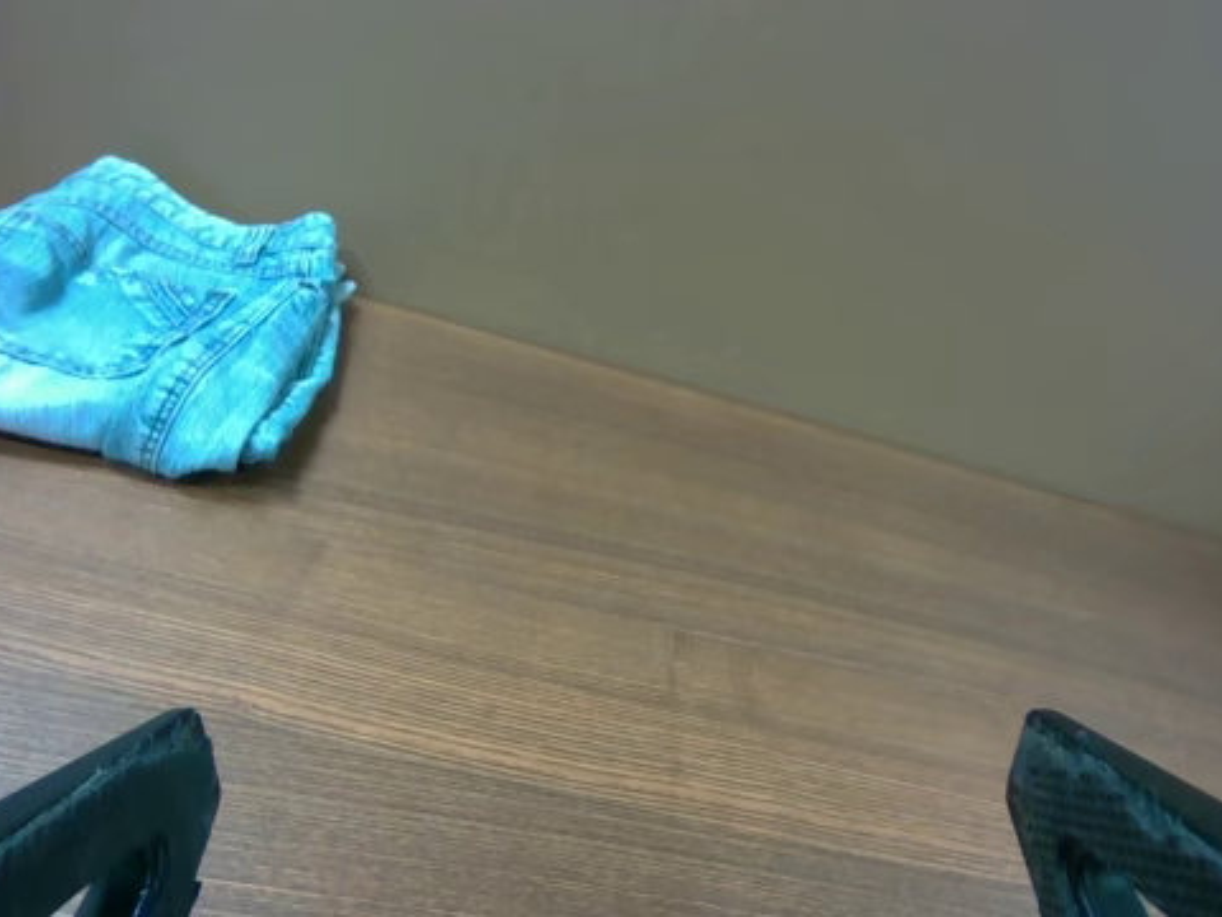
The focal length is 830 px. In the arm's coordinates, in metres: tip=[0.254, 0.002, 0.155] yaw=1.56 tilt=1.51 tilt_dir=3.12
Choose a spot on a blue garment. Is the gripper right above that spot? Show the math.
Blue garment: pixel (95, 319)
Where the gripper would land: below the picture
Error right in the picture: about -0.241 m
Error up in the picture: about 0.337 m
Picture right, in the arm's axes = (cos(yaw), sin(yaw)) = (cos(1.56), sin(1.56)) = (0.011, 1.000)
Picture up, in the arm's axes = (-sin(yaw), cos(yaw)) = (-1.000, 0.011)
Move = error right * picture right + error up * picture up = -0.241 * (0.011, 1.000) + 0.337 * (-1.000, 0.011) = (-0.340, -0.237) m
Goal = tip + move = (0.254, 0.002) + (-0.340, -0.237) = (-0.086, -0.235) m
Distance to move = sqrt((-0.340)^2 + (-0.237)^2) = 0.414 m
Lined up (within 0.02 m)? 0.414 >= 0.02, so no
